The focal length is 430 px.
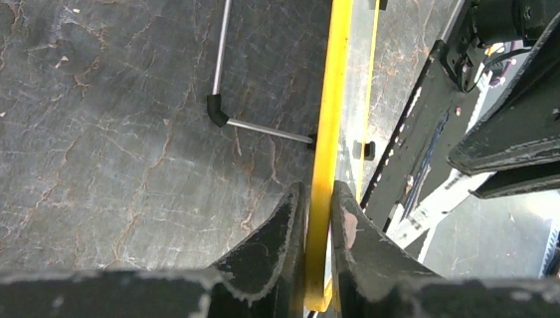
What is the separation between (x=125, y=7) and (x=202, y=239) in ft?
0.572

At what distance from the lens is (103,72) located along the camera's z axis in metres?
0.290

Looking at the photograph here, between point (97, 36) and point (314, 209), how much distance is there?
0.232 metres

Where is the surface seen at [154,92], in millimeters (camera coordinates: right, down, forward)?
(-87, -47, 310)

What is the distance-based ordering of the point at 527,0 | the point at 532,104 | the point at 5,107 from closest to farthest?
the point at 532,104, the point at 5,107, the point at 527,0

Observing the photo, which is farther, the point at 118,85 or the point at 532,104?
the point at 118,85

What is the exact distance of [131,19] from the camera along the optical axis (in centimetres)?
29.9

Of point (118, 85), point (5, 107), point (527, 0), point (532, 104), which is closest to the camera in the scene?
point (532, 104)

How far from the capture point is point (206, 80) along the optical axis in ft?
1.094

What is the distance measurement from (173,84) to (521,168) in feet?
0.793

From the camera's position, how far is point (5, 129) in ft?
0.858

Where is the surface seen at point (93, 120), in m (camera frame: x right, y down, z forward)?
(-0.119, -0.025, 0.288)

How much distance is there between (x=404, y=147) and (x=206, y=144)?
0.806 ft

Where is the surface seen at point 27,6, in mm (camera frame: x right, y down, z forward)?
(-148, -90, 263)

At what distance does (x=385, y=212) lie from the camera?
46.7 cm

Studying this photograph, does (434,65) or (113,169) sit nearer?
(113,169)

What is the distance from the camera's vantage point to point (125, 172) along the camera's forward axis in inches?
11.89

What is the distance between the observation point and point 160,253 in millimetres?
320

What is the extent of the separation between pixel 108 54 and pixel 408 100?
0.323 meters

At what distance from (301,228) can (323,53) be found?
32.5cm

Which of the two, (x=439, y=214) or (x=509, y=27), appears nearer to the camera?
(x=439, y=214)

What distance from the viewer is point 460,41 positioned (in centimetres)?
52.9

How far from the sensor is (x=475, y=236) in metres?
0.583
